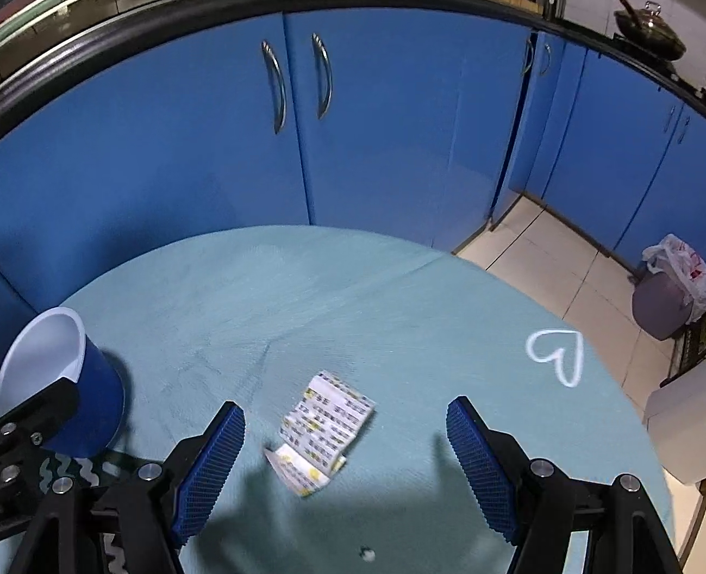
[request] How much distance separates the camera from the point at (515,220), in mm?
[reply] 1206 mm.
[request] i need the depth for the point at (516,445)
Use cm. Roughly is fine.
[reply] 8 cm.
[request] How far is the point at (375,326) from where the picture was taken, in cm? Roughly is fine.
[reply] 19 cm.
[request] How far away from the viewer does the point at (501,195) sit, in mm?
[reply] 1061 mm.
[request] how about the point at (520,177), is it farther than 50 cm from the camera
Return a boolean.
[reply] True
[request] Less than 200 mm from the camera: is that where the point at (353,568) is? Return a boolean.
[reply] True
